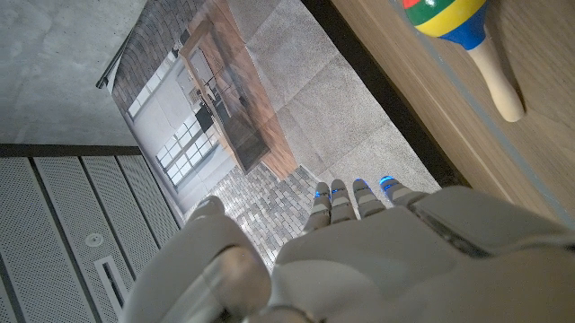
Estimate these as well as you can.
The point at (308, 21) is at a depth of 55.7 cm.
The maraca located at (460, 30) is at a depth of 17.0 cm.
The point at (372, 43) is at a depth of 47.8 cm.
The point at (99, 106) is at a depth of 114.2 cm.
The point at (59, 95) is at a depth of 97.4 cm.
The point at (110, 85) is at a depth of 88.1 cm.
